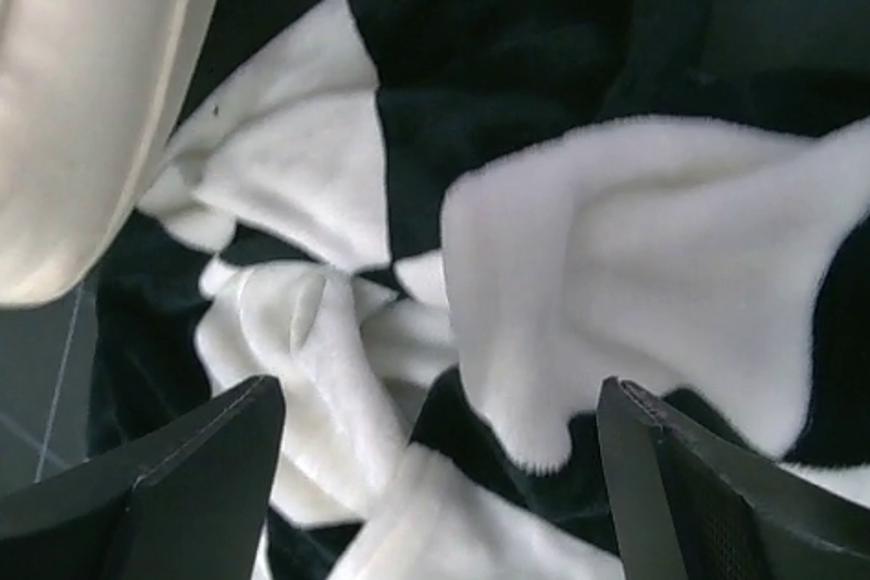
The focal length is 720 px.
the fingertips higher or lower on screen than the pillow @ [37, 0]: lower
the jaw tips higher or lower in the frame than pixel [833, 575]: higher
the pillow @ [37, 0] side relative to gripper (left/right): left
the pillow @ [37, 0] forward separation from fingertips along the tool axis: 8.1 centimeters
